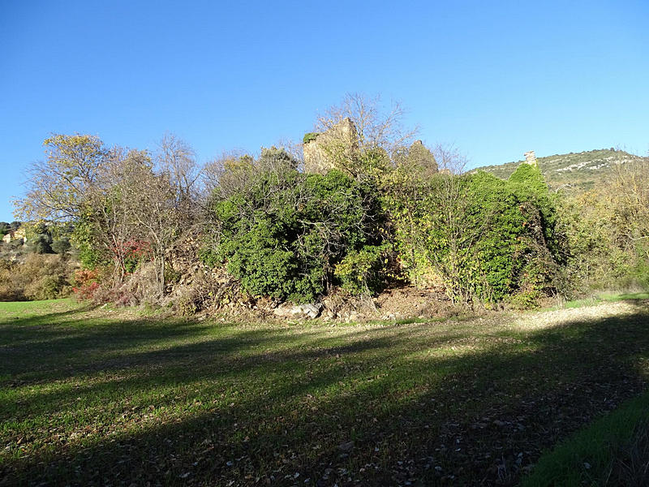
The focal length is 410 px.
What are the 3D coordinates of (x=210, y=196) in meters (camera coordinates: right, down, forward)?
(-5.24, -2.18, 18.92)

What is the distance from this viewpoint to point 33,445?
4.50 metres

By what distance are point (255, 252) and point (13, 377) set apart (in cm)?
874

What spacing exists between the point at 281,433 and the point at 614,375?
5.22 meters

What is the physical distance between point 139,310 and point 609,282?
20446 mm

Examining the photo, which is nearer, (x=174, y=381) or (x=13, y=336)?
(x=174, y=381)

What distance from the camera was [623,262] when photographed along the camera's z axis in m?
18.5

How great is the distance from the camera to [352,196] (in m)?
17.4

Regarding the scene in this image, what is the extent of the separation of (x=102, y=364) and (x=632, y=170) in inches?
1154

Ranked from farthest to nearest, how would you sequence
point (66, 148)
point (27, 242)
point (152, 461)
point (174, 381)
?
1. point (27, 242)
2. point (66, 148)
3. point (174, 381)
4. point (152, 461)

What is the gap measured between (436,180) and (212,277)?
10301 mm

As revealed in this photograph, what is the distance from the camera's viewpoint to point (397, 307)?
1634 centimetres

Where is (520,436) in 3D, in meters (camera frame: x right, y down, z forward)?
(2.05, 2.02, 4.31)

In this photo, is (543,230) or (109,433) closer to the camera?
(109,433)

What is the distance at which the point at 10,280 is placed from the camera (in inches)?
1013

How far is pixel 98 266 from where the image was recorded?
22641 millimetres

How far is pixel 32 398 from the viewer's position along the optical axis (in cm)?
621

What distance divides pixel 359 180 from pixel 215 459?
15.9m

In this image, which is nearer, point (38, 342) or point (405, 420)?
point (405, 420)

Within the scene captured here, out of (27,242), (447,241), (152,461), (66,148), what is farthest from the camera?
(27,242)

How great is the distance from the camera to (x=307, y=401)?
5703 mm

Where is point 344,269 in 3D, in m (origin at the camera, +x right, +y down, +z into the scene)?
(0.79, 1.05, 16.42)

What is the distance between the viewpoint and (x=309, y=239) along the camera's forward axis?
1620cm
